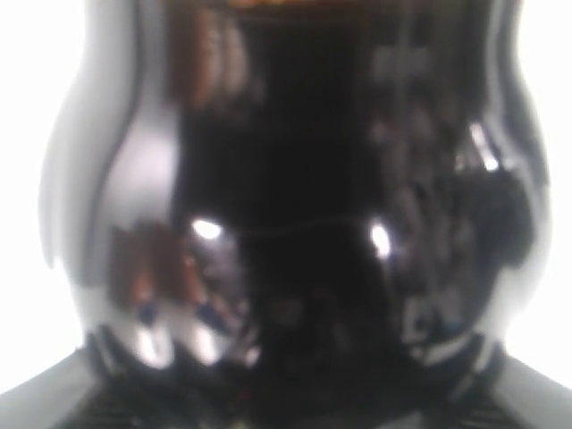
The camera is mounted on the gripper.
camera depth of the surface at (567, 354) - 0.273 m
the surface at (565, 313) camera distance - 0.300 m
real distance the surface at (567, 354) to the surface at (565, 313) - 0.036 m
